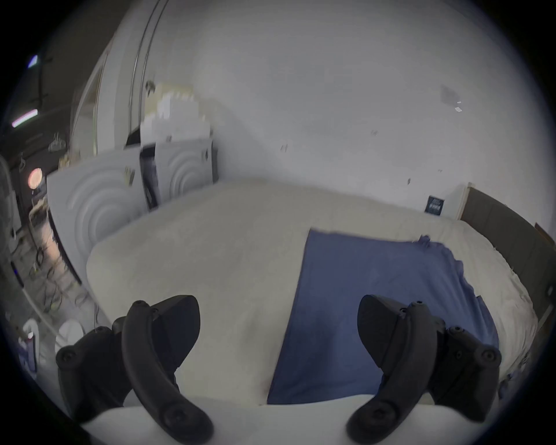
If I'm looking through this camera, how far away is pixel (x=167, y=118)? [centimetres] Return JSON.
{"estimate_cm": 75.8}
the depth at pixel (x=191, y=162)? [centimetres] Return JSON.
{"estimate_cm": 103.5}
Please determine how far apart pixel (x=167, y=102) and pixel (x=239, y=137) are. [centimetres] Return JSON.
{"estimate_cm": 65.5}
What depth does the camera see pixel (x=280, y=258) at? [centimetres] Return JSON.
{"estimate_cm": 45.2}
